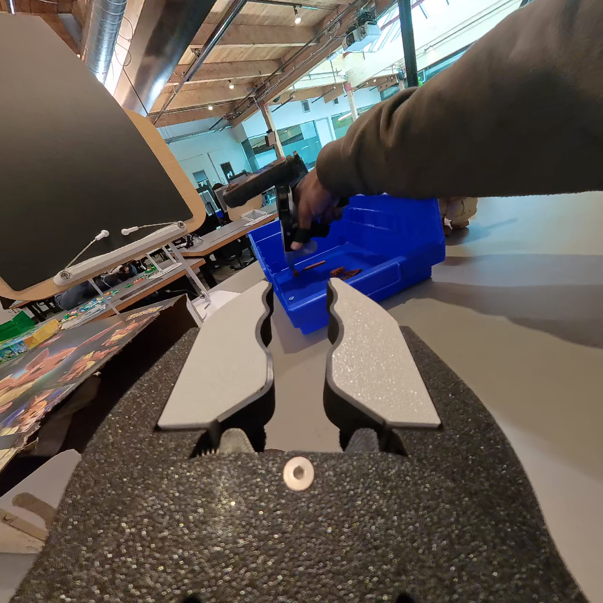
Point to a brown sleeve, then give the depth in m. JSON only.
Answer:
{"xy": [473, 130], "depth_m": 0.198}

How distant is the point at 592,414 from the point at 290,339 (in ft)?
0.837

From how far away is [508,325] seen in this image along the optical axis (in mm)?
225

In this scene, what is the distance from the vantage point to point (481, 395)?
0.182 metres

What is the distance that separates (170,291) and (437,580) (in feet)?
5.761

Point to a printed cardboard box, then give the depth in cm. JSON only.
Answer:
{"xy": [65, 352], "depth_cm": 33.2}

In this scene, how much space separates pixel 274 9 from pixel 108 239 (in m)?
6.223

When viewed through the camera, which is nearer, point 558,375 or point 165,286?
point 558,375

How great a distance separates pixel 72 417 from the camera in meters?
0.330

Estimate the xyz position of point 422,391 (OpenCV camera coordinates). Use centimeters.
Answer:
(3.4, 2.5, 7.0)

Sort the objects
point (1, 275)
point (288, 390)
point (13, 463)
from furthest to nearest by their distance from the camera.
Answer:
1. point (1, 275)
2. point (13, 463)
3. point (288, 390)

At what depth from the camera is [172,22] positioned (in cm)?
250.3

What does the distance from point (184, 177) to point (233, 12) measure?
15.333 feet

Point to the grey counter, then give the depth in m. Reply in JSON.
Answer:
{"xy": [489, 375], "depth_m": 0.192}

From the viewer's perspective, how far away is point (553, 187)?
0.647ft

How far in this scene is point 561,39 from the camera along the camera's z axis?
0.150 m

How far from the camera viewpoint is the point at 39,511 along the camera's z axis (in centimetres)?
17.2

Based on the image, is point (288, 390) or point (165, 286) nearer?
point (288, 390)

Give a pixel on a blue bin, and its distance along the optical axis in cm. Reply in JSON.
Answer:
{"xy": [385, 287], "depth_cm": 30.1}

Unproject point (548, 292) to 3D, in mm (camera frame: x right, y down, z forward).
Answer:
(237, -8, 242)

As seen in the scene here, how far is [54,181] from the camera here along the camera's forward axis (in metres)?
0.387
